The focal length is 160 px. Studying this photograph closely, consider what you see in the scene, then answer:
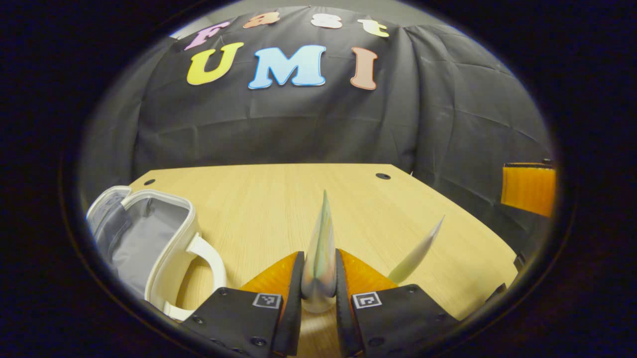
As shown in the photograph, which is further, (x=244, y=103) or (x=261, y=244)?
(x=244, y=103)

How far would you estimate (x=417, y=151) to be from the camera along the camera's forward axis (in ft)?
2.919

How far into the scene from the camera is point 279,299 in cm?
6.2

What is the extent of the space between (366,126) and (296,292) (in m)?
0.880

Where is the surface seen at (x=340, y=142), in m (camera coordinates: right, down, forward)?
(0.117, -0.247, 0.809)

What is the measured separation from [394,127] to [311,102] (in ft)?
1.644

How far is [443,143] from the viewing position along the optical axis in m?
0.659

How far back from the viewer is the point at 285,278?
3.53 inches

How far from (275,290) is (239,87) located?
0.916m

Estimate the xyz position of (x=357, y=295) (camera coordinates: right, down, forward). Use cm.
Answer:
(2.1, 6.9, 6.4)

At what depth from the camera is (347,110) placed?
74.2 cm

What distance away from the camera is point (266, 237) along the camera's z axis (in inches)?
11.50

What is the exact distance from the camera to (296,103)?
697mm

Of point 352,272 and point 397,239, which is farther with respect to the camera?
point 397,239

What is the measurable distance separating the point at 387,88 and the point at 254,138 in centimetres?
81.5

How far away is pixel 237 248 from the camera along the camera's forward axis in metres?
0.251

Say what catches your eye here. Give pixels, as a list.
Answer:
- open white-and-grey soft suitcase (149,238)

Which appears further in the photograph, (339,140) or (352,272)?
(339,140)
